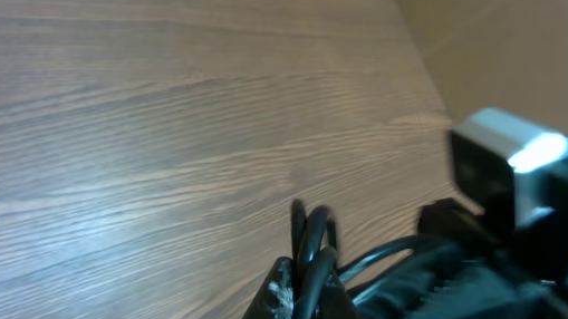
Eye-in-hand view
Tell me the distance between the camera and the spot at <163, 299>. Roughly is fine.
41 cm
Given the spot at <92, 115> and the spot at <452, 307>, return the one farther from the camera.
the spot at <92, 115>
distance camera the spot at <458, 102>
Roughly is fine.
86 cm
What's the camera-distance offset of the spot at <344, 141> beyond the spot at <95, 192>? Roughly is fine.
24 cm
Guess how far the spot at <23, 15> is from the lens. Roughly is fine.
44 cm
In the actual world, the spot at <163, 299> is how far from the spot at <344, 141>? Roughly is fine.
39 cm
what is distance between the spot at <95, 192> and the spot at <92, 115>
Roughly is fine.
9 cm
